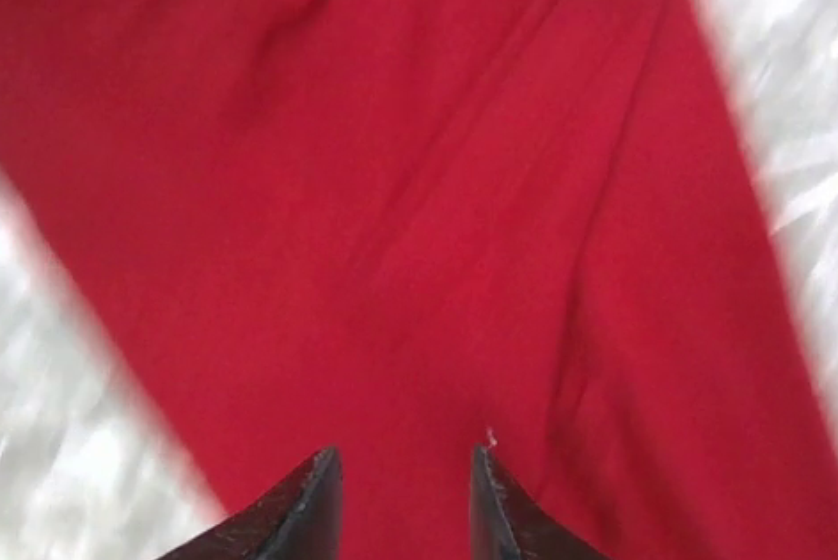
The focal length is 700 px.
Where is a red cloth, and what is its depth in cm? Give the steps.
Pixel: (391, 208)
Edges: (159, 403), (702, 45)
Apparent size = √((702 - 159)² + (403 - 45)²) = 650 px
True size ≈ 23.3 cm
Depth = focal length · true size / apparent size = 700 · 23.3 / 650 = 25.1 cm
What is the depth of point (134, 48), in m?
0.226
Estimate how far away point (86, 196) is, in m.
0.234
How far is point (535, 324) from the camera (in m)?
0.257
